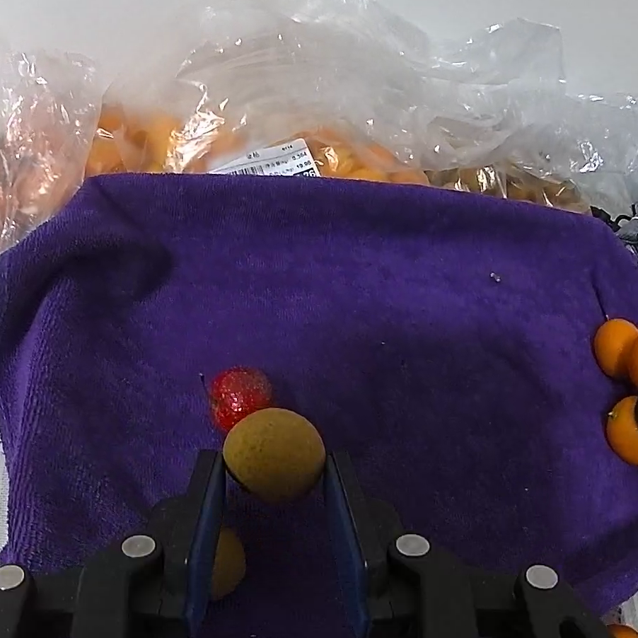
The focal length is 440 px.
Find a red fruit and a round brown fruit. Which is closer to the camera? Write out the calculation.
Red fruit: pixel (238, 402), depth ~ 13.9 cm
Round brown fruit: pixel (273, 456), depth ~ 11.0 cm
Depths: 11.0 < 13.9
Closer: round brown fruit
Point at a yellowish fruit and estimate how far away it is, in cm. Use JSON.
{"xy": [228, 561], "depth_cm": 10.7}
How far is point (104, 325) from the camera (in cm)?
15.6
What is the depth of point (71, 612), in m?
0.062
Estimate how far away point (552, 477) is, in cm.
15.0
